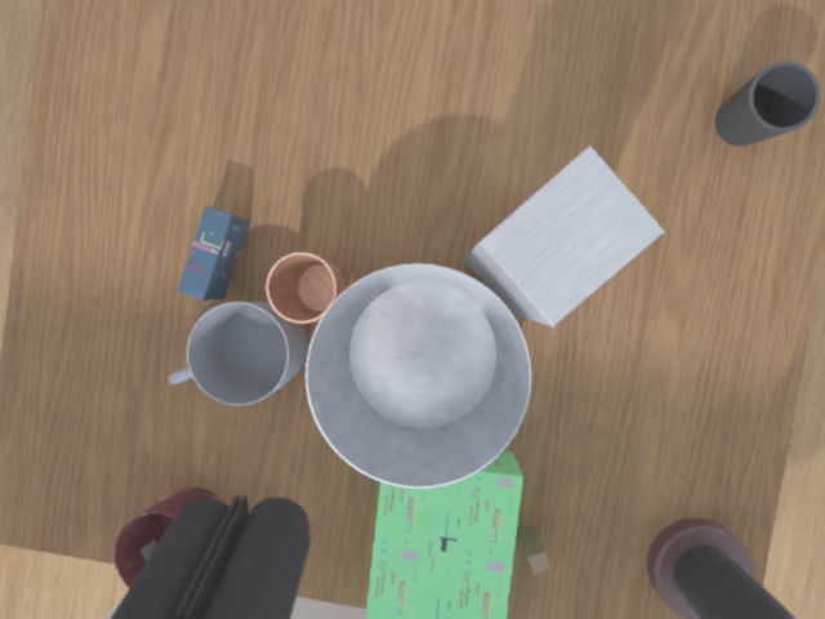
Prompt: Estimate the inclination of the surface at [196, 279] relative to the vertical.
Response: around 90 degrees

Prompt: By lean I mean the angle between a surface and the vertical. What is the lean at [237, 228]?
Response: around 0 degrees

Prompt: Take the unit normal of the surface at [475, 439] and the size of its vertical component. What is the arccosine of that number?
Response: around 86 degrees

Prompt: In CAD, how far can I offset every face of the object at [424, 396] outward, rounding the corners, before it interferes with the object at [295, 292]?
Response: around 0.7 cm

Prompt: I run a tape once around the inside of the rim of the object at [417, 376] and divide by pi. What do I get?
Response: around 15.9 cm

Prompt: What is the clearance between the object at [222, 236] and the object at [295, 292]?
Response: around 5.9 cm

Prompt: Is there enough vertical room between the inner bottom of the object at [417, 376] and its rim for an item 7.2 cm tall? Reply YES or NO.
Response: YES

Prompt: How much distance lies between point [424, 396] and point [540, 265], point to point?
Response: around 22.9 cm

